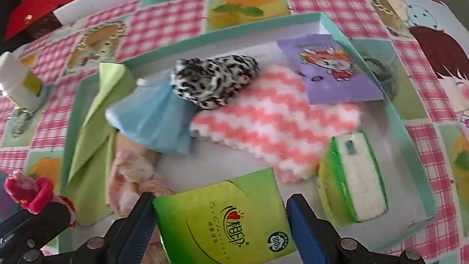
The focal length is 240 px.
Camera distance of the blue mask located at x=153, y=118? About 18.3 cm.
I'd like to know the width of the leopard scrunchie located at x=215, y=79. About 4.1 cm.
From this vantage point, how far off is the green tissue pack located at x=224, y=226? About 10.5 cm.
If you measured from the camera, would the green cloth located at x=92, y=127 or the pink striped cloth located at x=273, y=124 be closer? The pink striped cloth.
